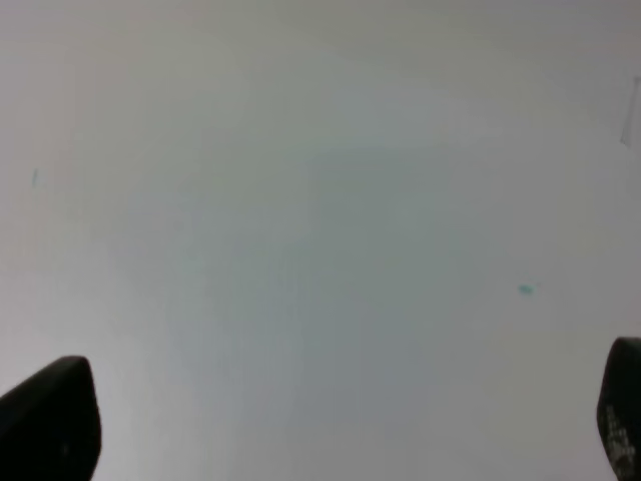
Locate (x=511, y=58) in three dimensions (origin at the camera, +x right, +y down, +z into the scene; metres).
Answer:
(0.160, -0.160, 0.528)

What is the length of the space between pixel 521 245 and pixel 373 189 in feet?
0.37

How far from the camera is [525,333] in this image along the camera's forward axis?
15.62 inches

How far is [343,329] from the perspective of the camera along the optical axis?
0.39 meters

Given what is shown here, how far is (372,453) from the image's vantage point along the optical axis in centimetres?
34.8

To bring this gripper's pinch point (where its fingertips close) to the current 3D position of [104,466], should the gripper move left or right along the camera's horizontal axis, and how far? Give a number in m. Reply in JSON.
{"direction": "left", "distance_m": 0.038}

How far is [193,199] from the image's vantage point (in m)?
0.42

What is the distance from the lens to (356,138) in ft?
1.53

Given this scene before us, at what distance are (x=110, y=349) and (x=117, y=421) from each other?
0.28 meters

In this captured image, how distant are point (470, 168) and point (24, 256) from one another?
316mm

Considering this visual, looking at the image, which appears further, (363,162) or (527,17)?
(527,17)

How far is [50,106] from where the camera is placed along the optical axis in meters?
0.45

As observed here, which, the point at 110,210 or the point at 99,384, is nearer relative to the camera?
the point at 99,384

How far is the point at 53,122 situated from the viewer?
444mm

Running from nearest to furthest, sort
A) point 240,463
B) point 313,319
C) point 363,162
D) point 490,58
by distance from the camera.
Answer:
1. point 240,463
2. point 313,319
3. point 363,162
4. point 490,58

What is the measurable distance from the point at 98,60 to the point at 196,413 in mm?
291

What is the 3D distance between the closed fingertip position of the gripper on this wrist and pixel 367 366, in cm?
25.6

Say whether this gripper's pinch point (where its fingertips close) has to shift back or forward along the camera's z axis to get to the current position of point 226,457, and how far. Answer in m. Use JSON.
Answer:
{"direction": "forward", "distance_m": 0.216}

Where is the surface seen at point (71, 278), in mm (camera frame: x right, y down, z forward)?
(-160, 21, 384)

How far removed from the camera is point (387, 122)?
477 millimetres

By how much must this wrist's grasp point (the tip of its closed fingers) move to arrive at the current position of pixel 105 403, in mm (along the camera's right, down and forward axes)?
(-39, -4, -24)

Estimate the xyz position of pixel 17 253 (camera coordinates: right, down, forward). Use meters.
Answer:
(-0.196, 0.005, 0.390)

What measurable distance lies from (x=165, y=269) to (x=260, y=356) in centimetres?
8.6

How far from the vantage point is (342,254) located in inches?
16.25

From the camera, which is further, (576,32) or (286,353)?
(576,32)

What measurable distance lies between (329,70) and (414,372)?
0.26 metres

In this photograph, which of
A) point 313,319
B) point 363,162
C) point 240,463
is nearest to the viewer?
point 240,463
